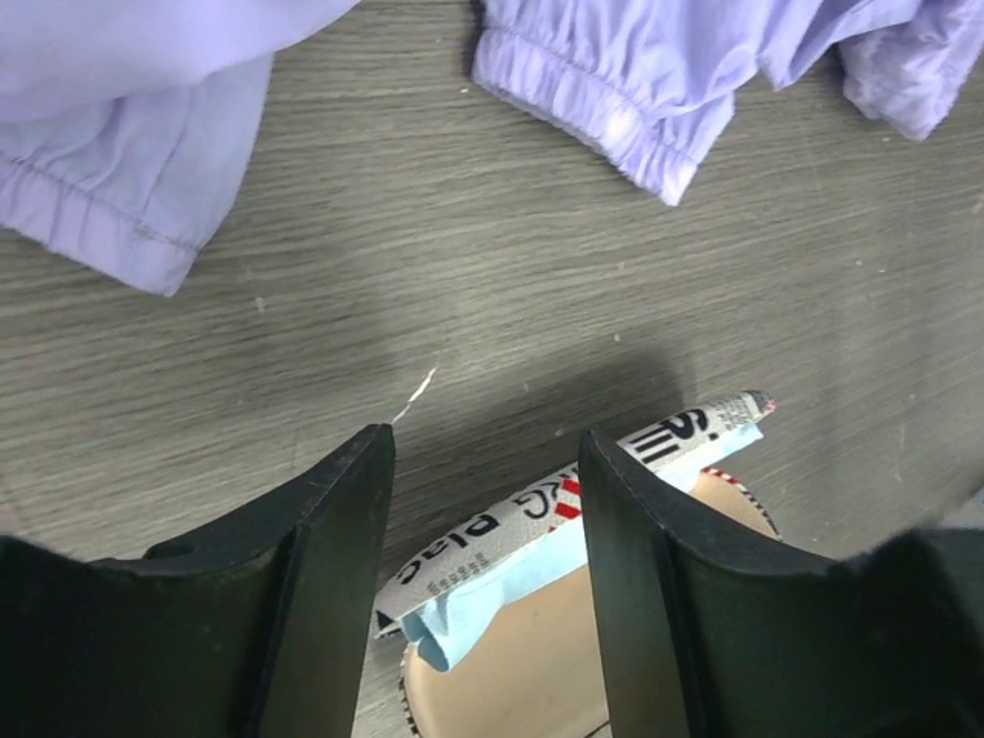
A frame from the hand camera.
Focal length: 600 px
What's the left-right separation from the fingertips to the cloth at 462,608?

Left by 0.6cm.

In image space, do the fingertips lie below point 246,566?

No.

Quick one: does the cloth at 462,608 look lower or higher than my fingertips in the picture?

Lower.

